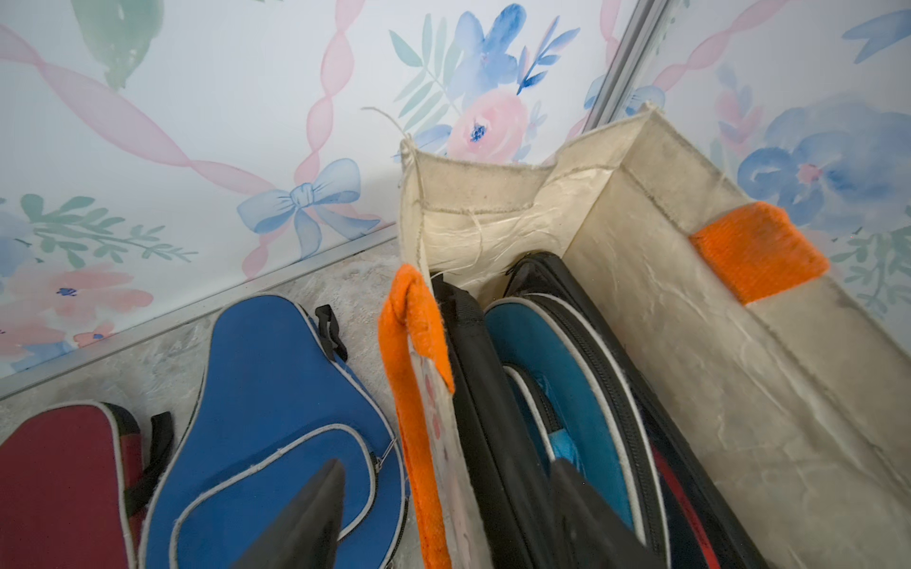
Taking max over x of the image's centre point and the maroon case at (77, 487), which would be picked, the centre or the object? the centre
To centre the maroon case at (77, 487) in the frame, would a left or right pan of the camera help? left
